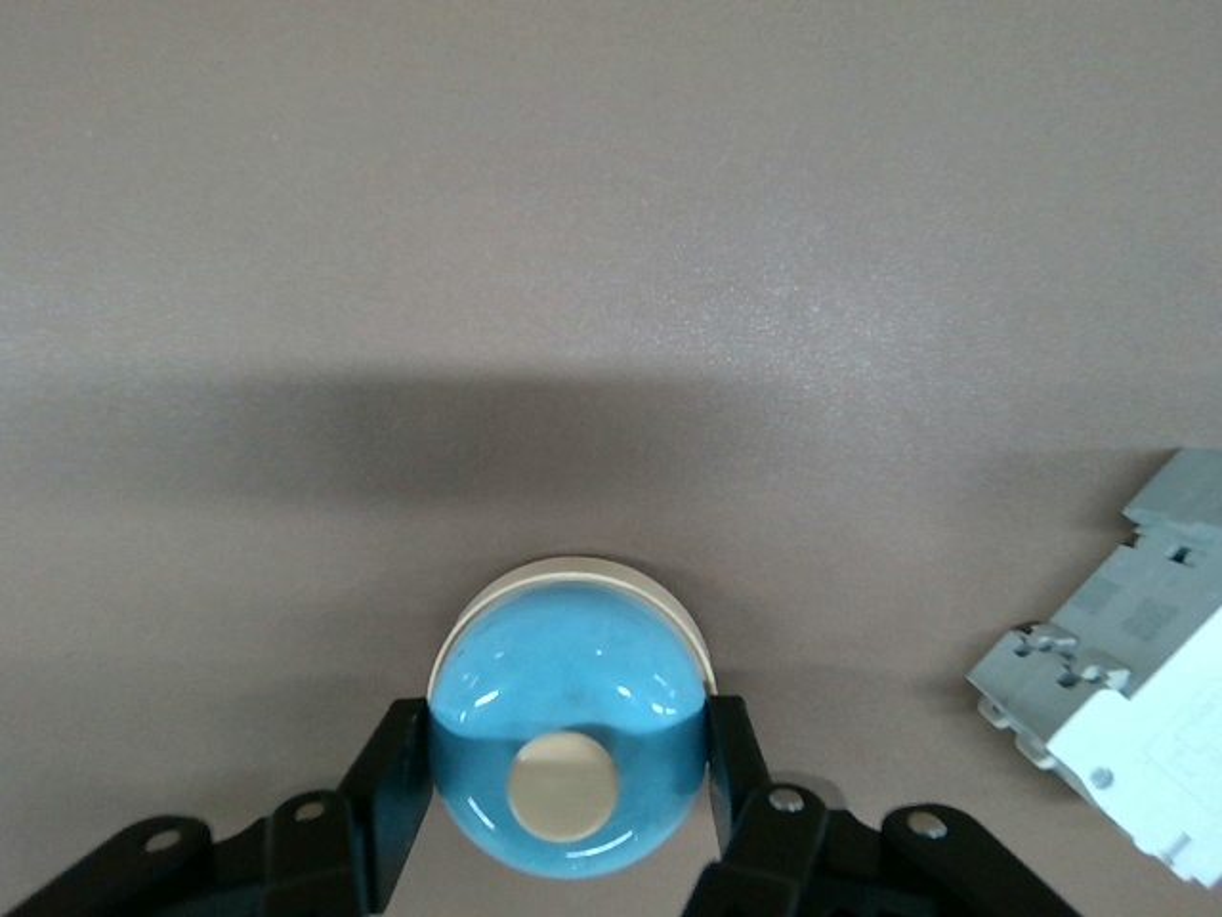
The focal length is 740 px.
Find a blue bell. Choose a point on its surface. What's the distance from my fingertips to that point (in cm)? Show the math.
Where the fingertips would meet: at (567, 730), depth ≈ 16.4 cm
Blue bell: at (568, 755), depth ≈ 12.8 cm
Forward = object depth - fingertip depth = 12.8 - 16.4 = -3.6 cm
Right of the fingertips ≈ 0.3 cm
Down from the fingertips ≈ -0.9 cm
Distance = sqrt(forward^2 + right^2 + down^2) = sqrt((-3.6)^2 + 0.3^2 + (-0.9)^2) = 3.7 cm
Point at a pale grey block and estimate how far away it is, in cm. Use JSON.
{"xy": [1131, 669], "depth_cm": 13.7}
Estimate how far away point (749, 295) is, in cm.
16.0
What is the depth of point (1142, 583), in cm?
14.9
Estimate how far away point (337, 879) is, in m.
0.090
